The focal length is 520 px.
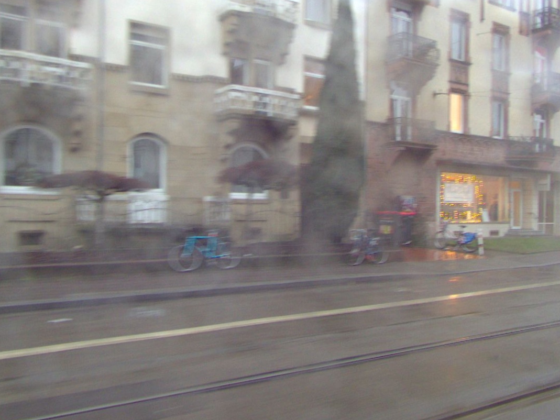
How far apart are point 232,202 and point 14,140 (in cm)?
894

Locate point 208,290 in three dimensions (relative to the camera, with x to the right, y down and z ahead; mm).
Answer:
(-1295, 1398, 9230)

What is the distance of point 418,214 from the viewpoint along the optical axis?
810 inches

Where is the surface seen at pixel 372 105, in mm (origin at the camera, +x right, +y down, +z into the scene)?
(4052, -4497, 23442)

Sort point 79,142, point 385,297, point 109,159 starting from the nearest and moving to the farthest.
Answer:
point 385,297 → point 79,142 → point 109,159

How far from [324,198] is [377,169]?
370 inches

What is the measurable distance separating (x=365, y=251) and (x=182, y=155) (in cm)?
740

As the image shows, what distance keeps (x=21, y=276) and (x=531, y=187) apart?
95.4 feet

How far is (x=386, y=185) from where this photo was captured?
2399 centimetres

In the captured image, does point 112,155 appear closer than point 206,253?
No

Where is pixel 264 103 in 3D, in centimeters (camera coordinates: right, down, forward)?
(-57, -357, 1812)

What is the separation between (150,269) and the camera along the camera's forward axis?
1076 centimetres

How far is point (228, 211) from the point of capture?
1865 cm

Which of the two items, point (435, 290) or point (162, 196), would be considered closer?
point (435, 290)

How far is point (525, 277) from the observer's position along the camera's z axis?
12.3m

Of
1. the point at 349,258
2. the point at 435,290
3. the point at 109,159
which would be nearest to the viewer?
the point at 435,290

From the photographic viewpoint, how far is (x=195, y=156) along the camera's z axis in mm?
18162

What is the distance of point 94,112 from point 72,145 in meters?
1.49

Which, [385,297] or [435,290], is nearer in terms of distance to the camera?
[385,297]

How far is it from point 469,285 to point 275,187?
22.7 feet

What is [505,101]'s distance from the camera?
29.4 m

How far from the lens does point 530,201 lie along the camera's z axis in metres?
31.0

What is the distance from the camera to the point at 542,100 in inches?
1243
